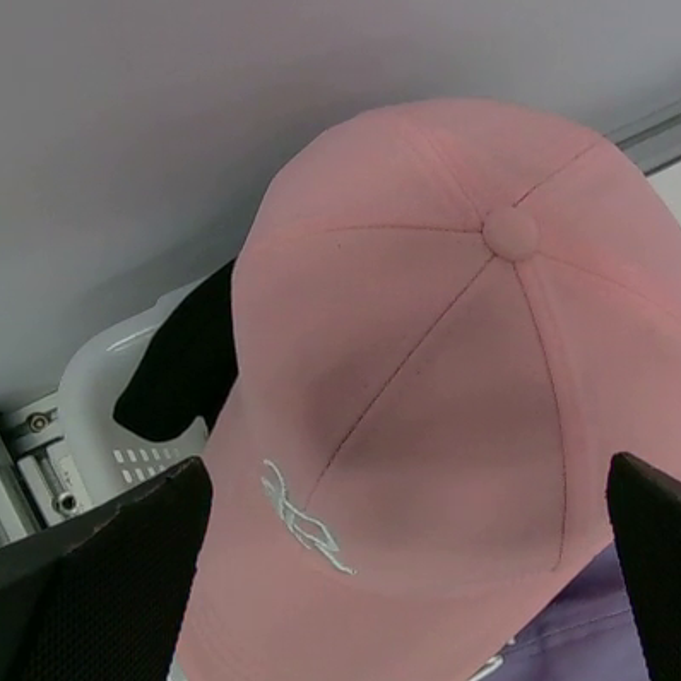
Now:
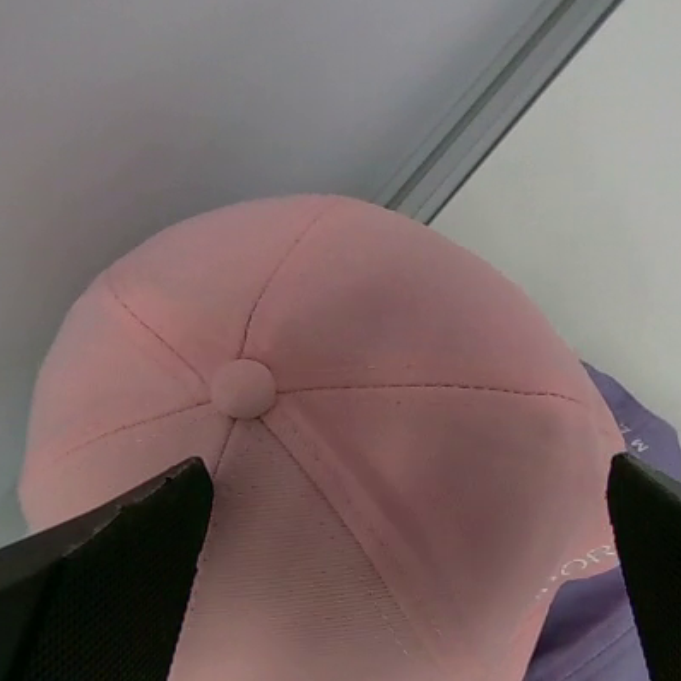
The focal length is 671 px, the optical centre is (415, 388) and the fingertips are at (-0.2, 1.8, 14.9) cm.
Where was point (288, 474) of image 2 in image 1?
[520, 315]
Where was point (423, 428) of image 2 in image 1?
[635, 329]
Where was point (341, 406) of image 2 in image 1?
[579, 284]
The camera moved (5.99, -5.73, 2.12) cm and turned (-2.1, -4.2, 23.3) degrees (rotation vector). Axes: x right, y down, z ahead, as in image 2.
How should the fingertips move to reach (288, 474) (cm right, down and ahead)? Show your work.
Same point in image 1: (520, 315)
Lens distortion: small
Without the rotation = (520, 315) rotated by (2.1, 4.2, -23.3) degrees = (527, 243)
Shift in x = 527 - 288 = 239 px
Pixels from centre = 527 - 415 = 112 px
Depth = (focal length * move right - pixels from centre * move ahead) / shift = (671 * 5.99 - 112 * 2.12) / 239 = (4019.29 - 237.44) / 239 = 3781.85 / 239 = 15.8 cm
Right of the camera = (x - centre x) * depth / focal length = (288 - 415) * 15.8 / 671 = -3.0 cm
Down from the camera = (y - centre y) * depth / focal length = (474 - 388) * 15.8 / 671 = 2.0 cm
From the fingertips = (right, down, depth) - fingertips = (-3.0, 2.0, 15.8) - (-0.2, 1.8, 14.9) = (-2.8, 0.2, 0.9) cm
Would the fingertips close on that exact spot? maybe
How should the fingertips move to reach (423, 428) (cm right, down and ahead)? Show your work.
Same point in image 1: (635, 329)
Lens distortion: small
Without the rotation = (635, 329) rotated by (2.1, 4.2, -23.3) degrees = (643, 208)
Shift in x = 643 - 423 = 220 px
Pixels from centre = 643 - 415 = 228 px
Depth = (focal length * move right - pixels from centre * move ahead) / shift = (671 * 5.99 - 228 * 2.12) / 220 = (4019.29 - 483.36) / 220 = 3535.93 / 220 = 16.1 cm
Right of the camera = (x - centre x) * depth / focal length = (423 - 415) * 16.1 / 671 = 0.2 cm
Down from the camera = (y - centre y) * depth / focal length = (428 - 388) * 16.1 / 671 = 1.0 cm
From the fingertips = (right, down, depth) - fingertips = (0.2, 1.0, 16.1) - (-0.2, 1.8, 14.9) = (0.4, -0.8, 1.2) cm
Would the fingertips close on that exact spot? maybe
